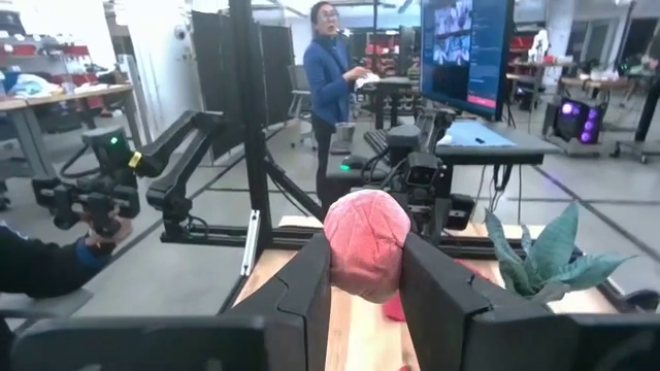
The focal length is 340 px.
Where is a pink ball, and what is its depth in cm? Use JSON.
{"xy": [366, 245], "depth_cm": 10.0}
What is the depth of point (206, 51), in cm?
367.9
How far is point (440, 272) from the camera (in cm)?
7.7
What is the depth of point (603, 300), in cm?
64.2
